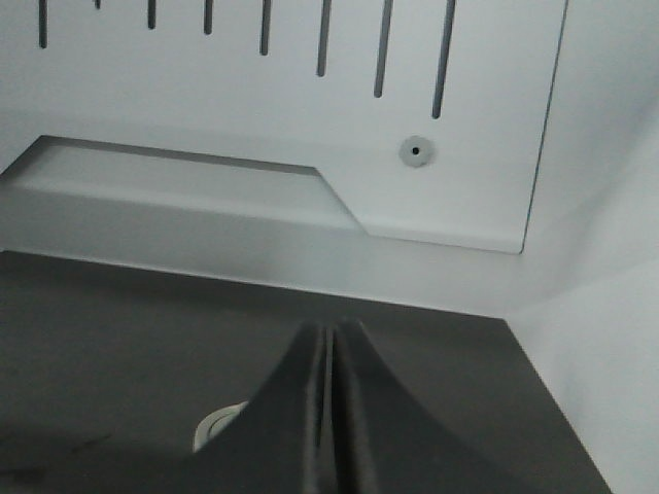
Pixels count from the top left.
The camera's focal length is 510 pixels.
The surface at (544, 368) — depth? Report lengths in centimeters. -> 73.6
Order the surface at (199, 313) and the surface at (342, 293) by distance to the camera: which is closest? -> surface at (199, 313)
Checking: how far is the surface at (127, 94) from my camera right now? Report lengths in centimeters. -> 89.7
